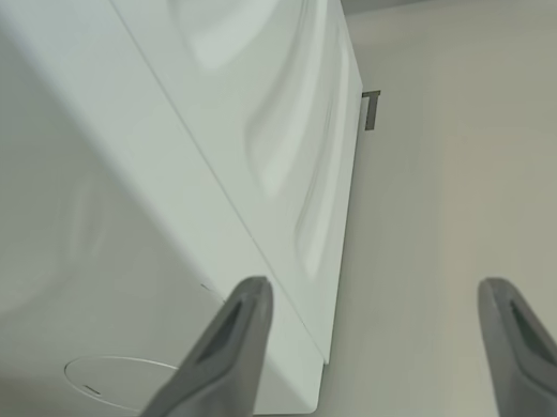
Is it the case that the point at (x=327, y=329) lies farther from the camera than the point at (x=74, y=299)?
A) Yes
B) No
A
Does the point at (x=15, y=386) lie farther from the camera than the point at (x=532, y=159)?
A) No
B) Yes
A
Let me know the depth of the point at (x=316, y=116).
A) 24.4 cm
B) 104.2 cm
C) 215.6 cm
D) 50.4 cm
D
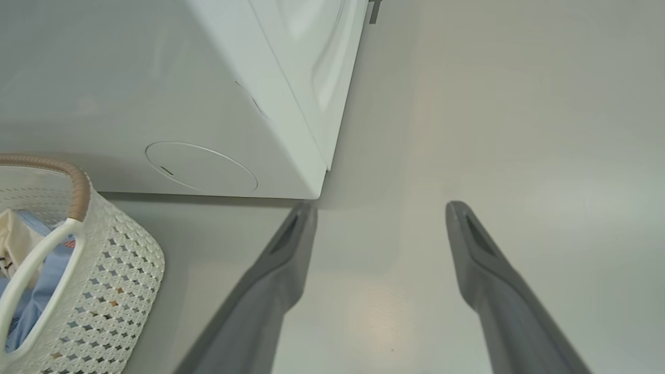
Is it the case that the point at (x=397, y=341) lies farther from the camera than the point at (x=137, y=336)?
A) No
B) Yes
A
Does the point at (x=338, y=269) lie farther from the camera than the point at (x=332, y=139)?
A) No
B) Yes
A
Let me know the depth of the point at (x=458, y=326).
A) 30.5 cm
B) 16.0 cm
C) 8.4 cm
A
